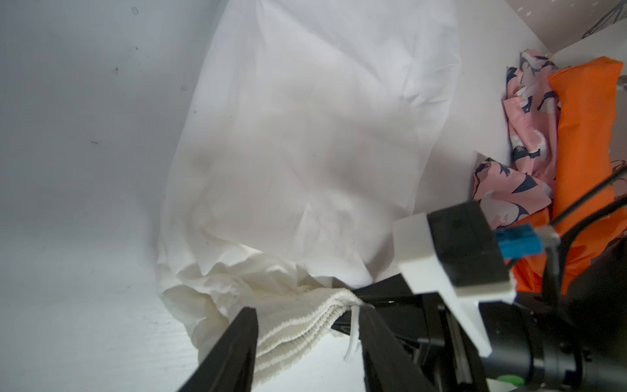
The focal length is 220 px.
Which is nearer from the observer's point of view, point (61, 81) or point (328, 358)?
point (61, 81)

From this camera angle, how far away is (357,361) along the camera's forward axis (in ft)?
0.786

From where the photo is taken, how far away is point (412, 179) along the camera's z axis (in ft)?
0.952

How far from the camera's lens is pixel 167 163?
172 millimetres

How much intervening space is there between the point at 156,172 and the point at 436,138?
13.49 inches

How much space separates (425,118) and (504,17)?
371mm

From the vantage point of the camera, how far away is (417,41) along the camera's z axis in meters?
0.302

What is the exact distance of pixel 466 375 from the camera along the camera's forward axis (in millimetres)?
129

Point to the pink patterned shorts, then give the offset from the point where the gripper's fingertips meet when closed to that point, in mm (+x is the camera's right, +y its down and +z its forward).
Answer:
(522,135), offset (393, -148, 311)

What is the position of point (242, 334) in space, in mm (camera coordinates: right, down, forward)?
(-23, 46, 75)

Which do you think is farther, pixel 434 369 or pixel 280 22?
pixel 280 22

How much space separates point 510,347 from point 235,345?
0.557 feet

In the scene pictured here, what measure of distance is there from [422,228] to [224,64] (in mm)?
189

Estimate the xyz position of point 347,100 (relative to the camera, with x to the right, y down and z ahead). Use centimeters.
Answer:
(4.1, -9.4, 24.2)

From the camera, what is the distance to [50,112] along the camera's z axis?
0.144m

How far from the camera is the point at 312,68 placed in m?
0.220

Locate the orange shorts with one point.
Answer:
[583,135]

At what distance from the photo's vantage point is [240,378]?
73 millimetres
